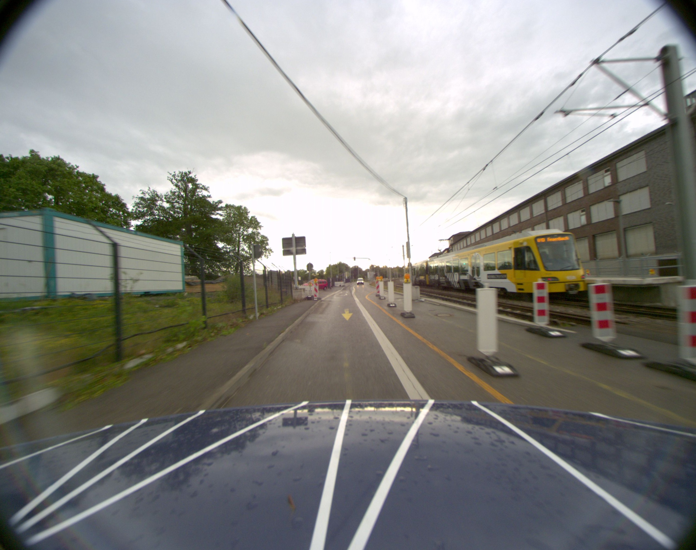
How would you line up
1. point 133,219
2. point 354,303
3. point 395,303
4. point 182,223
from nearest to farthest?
point 395,303, point 354,303, point 182,223, point 133,219

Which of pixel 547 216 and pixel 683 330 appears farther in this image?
pixel 547 216

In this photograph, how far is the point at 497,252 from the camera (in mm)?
15528

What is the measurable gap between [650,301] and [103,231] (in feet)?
73.6

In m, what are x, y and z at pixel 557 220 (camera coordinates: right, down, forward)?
(36.32, -9.91, 42.72)

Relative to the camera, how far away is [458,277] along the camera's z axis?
2163cm

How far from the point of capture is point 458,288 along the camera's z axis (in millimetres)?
21981

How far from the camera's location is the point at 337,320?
9846mm

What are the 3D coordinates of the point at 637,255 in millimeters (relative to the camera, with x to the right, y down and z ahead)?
(36235, -2757, 30729)

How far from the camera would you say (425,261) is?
3204 centimetres

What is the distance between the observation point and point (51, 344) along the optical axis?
502 cm

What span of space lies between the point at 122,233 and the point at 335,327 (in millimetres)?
9588

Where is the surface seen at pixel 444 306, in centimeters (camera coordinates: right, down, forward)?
(467, 140, 1196)

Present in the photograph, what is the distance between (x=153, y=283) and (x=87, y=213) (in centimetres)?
3710

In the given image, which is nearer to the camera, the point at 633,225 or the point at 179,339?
the point at 179,339

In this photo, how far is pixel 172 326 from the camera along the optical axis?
6654mm

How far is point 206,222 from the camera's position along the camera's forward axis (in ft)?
174

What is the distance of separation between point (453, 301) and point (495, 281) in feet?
10.8

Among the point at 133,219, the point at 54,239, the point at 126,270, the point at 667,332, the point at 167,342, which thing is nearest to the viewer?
the point at 167,342

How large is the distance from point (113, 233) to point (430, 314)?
42.9 ft

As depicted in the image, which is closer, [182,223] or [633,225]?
[633,225]

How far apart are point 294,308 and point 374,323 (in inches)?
245

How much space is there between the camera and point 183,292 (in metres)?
13.4
